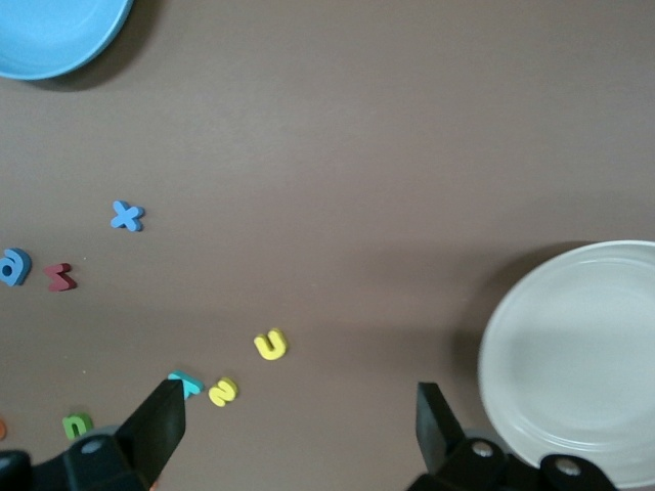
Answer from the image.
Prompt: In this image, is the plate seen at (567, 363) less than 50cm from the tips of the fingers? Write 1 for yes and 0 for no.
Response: 1

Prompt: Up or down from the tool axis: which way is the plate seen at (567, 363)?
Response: down

